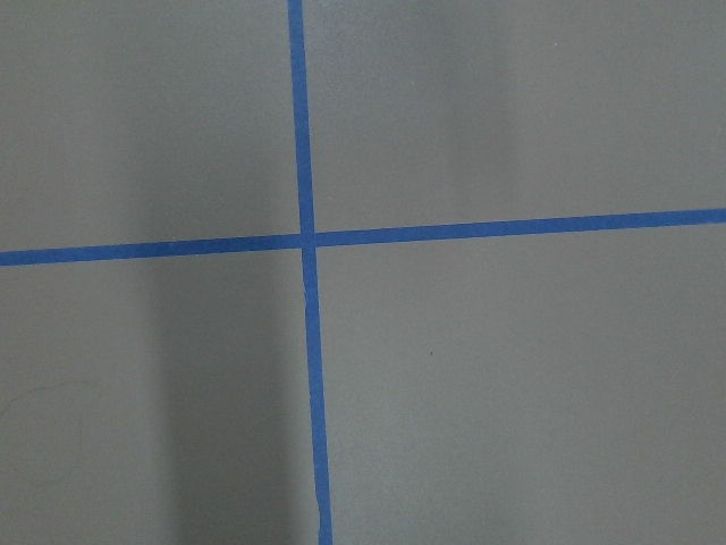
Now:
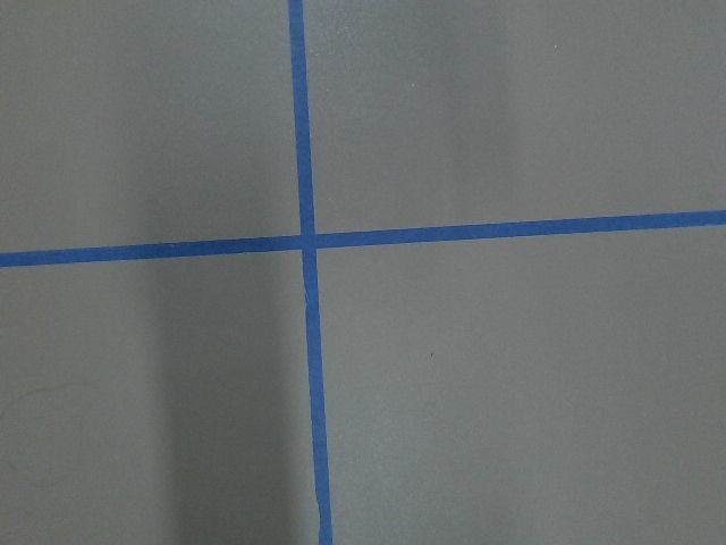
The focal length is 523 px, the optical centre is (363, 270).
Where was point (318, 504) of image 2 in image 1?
[317, 503]
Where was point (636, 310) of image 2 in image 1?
[637, 309]
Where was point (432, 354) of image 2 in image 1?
[432, 353]
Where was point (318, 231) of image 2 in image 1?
[317, 229]
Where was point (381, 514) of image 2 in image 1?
[381, 514]
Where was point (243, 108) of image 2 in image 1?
[242, 106]
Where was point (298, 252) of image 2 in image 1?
[298, 251]
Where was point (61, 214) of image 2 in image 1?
[61, 212]
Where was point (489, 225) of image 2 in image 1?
[489, 223]
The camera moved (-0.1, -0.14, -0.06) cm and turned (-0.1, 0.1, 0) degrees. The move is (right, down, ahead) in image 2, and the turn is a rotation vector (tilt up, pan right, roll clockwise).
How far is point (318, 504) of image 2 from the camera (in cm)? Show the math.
In image 1: (317, 503)
Lens distortion: small
Without the rotation = (317, 503) rotated by (0.1, -0.1, 0) degrees = (316, 502)
Disparity in x = 316 − 318 = -2 px, too small to triangulate
Estimated depth ≈ 37.1 cm
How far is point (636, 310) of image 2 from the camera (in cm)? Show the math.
In image 1: (637, 309)
Lens distortion: small
Without the rotation = (637, 309) rotated by (0.1, -0.1, 0) degrees = (636, 308)
Disparity in y = 308 − 310 = -2 px, too small to triangulate
Estimated depth ≈ 36.4 cm
